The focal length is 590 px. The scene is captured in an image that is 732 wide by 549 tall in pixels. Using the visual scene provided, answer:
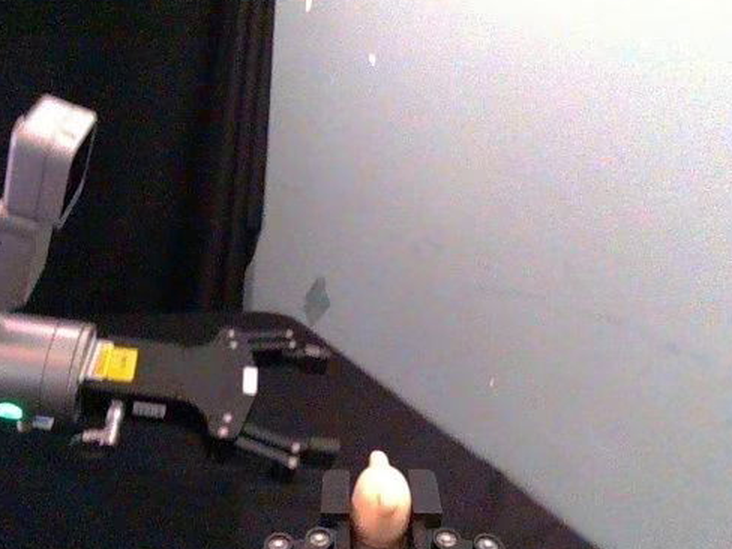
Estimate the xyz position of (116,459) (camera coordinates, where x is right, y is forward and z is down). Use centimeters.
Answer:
(-20.7, 47.5, 15.3)

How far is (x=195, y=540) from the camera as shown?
0.40 m

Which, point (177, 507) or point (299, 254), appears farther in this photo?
point (299, 254)

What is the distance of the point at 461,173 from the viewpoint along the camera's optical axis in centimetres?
60.4

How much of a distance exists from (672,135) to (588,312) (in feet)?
0.48

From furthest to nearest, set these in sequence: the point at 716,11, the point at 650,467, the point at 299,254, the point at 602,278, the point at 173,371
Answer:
the point at 299,254 > the point at 602,278 > the point at 650,467 > the point at 716,11 > the point at 173,371

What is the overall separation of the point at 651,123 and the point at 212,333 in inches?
22.27

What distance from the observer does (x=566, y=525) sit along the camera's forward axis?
0.49 metres

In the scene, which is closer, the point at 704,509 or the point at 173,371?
the point at 173,371

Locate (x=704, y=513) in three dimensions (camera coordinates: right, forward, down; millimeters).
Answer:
(238, 411, 169)

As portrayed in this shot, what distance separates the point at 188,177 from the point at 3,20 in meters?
0.32

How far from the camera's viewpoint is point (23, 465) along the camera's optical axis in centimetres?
44.6

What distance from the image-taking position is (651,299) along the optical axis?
17.47 inches

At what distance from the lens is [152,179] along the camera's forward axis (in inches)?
36.29

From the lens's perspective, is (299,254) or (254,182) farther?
(254,182)

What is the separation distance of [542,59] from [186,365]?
396 millimetres

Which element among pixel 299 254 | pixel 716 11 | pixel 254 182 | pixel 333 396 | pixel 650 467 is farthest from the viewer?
pixel 254 182

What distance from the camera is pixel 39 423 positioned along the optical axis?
336 mm

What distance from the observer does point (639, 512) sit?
44.8 cm

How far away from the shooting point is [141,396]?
0.32 metres

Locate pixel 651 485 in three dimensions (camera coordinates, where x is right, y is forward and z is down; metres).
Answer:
(0.215, 0.441, 0.159)

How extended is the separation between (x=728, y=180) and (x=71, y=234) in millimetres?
837

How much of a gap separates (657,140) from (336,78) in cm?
45.9
